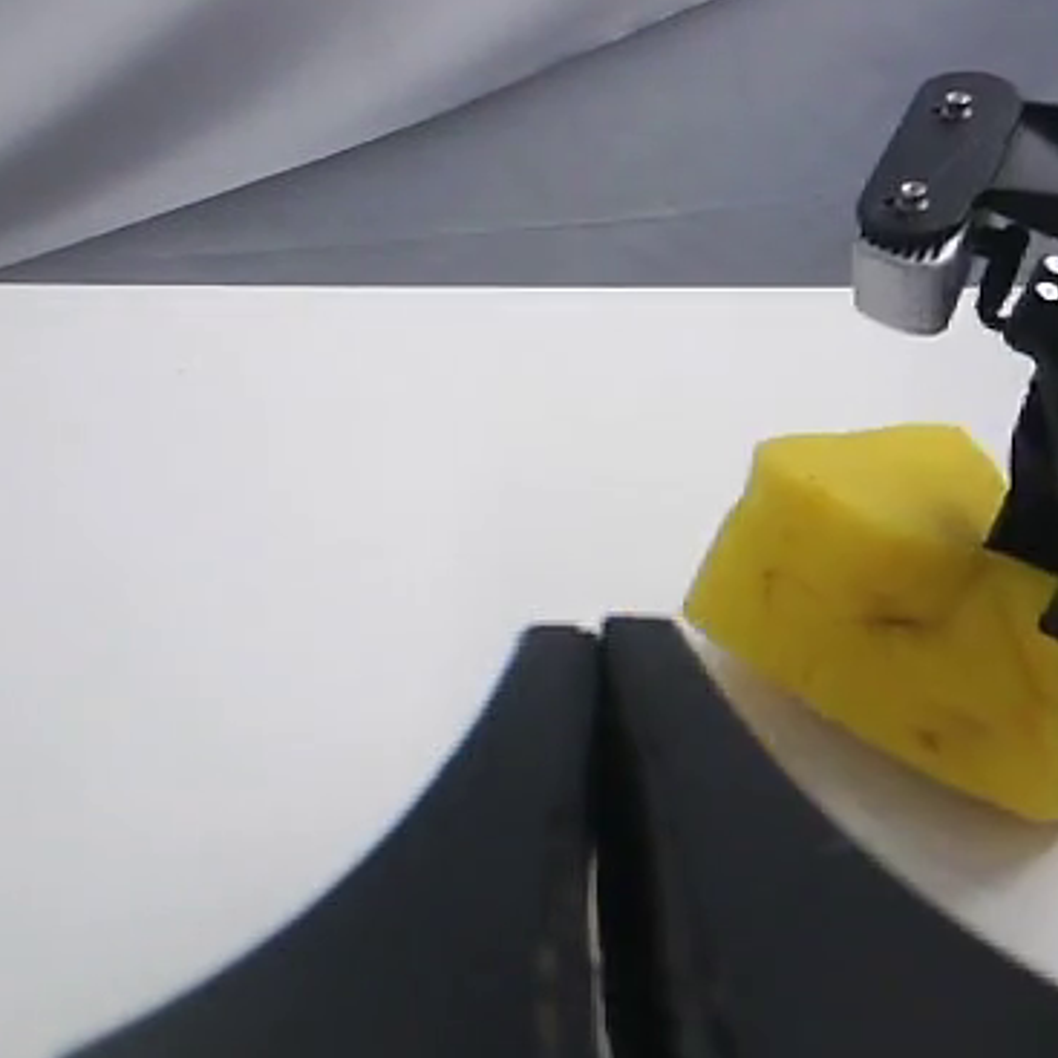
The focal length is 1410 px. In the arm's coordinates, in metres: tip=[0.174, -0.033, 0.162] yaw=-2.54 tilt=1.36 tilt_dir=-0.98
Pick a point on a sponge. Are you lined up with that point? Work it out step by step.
Sponge: pixel (1016, 704)
Going straight down, the gripper lands: below the image
Gap right in the image ≈ 0.118 m
Gap up in the image ≈ 0.183 m
Image right, in the arm's axes = (cos(yaw), sin(yaw)) = (cos(-2.54), sin(-2.54)) = (-0.824, -0.566)
Image up, in the arm's axes = (-sin(yaw), cos(yaw)) = (0.566, -0.824)
Move = gap right * image right + gap up * image up = 0.118 * (-0.824, -0.566) + 0.183 * (0.566, -0.824) = (0.006, -0.218) m
Goal = tip + move = (0.174, -0.033) + (0.006, -0.218) = (0.180, -0.251) m
Distance to move = sqrt(0.006^2 + (-0.218)^2) = 0.218 m
Lined up (within 0.02 m)? 0.218 >= 0.02, so no
